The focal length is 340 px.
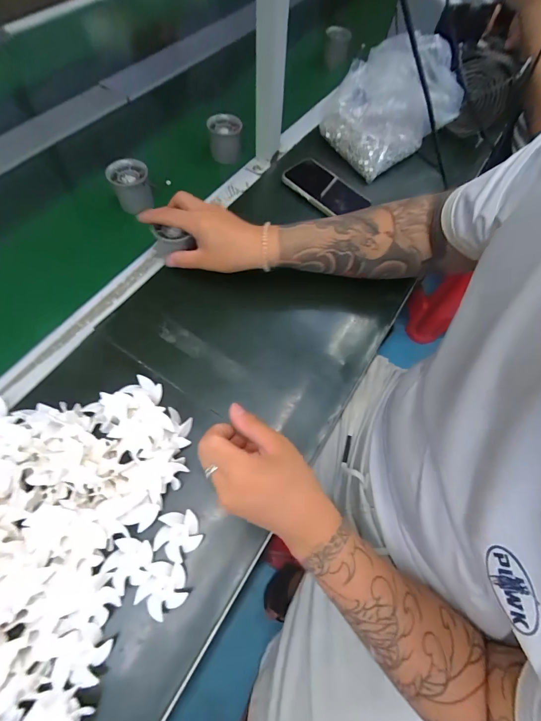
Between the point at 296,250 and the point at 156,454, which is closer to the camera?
the point at 156,454

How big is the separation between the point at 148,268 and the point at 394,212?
32.6cm

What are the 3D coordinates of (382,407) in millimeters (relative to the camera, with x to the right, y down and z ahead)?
(154, 65, 464)

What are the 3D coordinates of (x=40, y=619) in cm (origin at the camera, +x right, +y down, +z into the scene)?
(-18.8, 21.3, 27.7)

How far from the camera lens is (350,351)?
1.408 feet

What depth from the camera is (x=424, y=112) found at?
58.6cm

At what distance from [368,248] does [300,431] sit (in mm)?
235

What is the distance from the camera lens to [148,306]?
433 millimetres

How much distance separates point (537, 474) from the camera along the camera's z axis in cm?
21.1

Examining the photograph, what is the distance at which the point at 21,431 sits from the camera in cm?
32.4

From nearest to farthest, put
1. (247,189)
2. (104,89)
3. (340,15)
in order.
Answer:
1. (247,189)
2. (104,89)
3. (340,15)

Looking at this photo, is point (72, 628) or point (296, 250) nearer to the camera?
point (72, 628)

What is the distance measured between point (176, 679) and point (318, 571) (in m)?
0.15

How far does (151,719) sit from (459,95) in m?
0.88

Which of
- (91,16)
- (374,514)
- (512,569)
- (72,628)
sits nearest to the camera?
(512,569)

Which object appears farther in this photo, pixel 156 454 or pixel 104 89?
pixel 104 89

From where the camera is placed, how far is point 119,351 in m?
0.41

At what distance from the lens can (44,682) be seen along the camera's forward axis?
264mm

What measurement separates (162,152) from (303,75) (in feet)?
1.71

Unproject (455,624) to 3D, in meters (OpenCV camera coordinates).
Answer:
(0.166, 0.236, 0.302)

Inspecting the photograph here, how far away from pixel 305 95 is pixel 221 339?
849 mm

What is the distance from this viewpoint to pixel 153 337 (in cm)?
41.4

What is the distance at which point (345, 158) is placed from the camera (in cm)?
58.5
